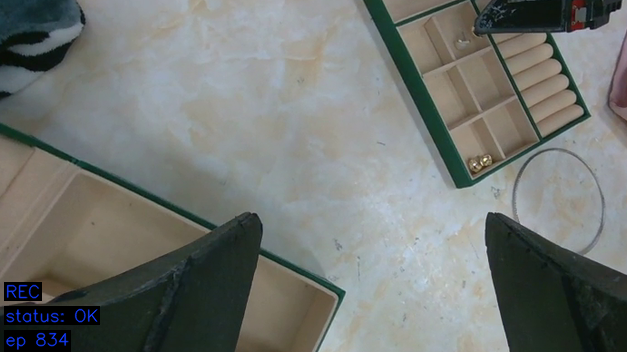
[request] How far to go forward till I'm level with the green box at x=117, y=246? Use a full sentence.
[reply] The green box at x=117, y=246 lies ahead of the gripper tips, along the gripper axis, by 48 mm.
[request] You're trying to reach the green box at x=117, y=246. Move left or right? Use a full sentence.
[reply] For alignment with the green box at x=117, y=246, the direction of travel is left.
